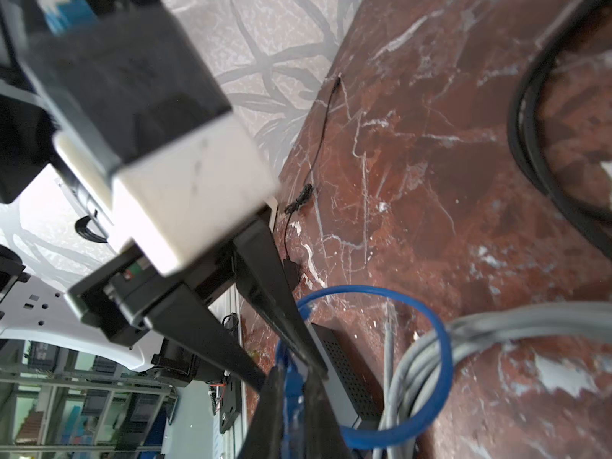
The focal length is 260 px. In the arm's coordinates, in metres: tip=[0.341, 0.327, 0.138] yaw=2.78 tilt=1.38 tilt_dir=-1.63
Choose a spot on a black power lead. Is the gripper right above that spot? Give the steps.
Black power lead: at (581, 212)
Spot straight below the gripper: (481, 414)
Offset right in the image ≈ 0.091 m
Offset up in the image ≈ 0.064 m
Image right, in the arm's axes = (cos(yaw), sin(yaw)) = (cos(2.78), sin(2.78)) = (-0.935, 0.354)
Image up, in the arm's axes = (-sin(yaw), cos(yaw)) = (-0.354, -0.935)
Move = offset right * image right + offset up * image up = 0.091 * (-0.935, 0.354) + 0.064 * (-0.354, -0.935) = (-0.108, -0.028) m
New position = tip + move = (0.341, 0.327) + (-0.108, -0.028) = (0.233, 0.299) m
Distance to move = sqrt((-0.108)^2 + (-0.028)^2) = 0.112 m
Lined up (within 0.02 m)? 0.112 >= 0.02, so no
